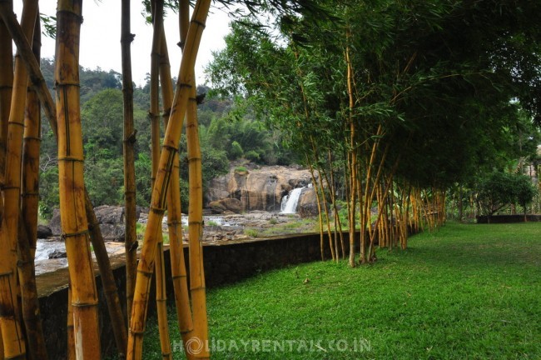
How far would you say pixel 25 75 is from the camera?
3.47ft

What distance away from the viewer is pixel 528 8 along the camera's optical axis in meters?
3.40

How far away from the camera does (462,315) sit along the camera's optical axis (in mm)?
3139

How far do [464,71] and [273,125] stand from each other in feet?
9.23

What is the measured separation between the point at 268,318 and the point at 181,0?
2753mm

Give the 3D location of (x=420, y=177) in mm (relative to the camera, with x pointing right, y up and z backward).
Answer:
(3105, 60, -8219)

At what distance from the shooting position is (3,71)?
1085 millimetres

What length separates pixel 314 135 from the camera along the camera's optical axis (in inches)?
211

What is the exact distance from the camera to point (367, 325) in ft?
10.0

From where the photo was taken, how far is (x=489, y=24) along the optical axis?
378cm

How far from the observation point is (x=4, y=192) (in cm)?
103

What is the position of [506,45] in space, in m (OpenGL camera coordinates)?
(2.73, 1.55, -4.59)

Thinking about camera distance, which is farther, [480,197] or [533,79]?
[480,197]

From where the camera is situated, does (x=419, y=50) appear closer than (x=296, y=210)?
Yes

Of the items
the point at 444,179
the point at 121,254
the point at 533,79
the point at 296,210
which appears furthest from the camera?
the point at 296,210

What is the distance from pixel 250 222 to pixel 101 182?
6.84m

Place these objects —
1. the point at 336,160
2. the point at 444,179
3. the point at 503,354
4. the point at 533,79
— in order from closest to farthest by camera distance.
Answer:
1. the point at 503,354
2. the point at 533,79
3. the point at 336,160
4. the point at 444,179

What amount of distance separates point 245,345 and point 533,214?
18453mm

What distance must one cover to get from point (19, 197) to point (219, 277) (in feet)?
12.9

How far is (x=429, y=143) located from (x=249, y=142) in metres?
25.8

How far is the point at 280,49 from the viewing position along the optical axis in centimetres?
555

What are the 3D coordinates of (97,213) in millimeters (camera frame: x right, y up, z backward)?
(-6118, -1194, -14086)
